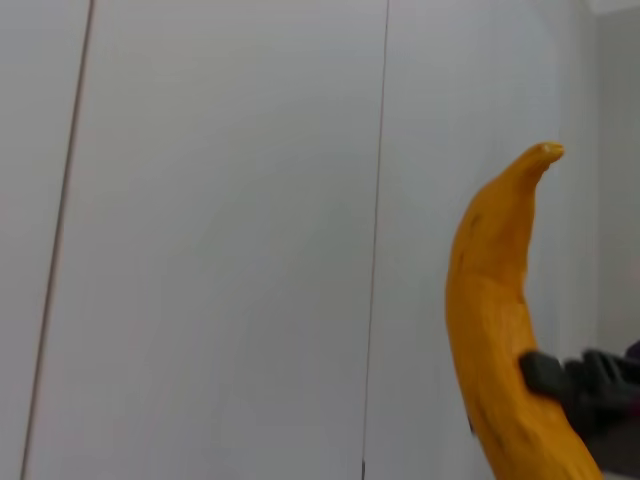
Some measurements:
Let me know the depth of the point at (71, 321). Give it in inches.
15.3 in.

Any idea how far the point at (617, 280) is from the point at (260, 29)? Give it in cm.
127.8 cm.

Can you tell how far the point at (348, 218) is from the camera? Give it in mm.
641 mm.

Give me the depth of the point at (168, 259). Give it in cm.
45.1 cm.

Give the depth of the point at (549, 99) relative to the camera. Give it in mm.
1258 mm.

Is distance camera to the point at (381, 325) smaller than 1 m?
Yes.

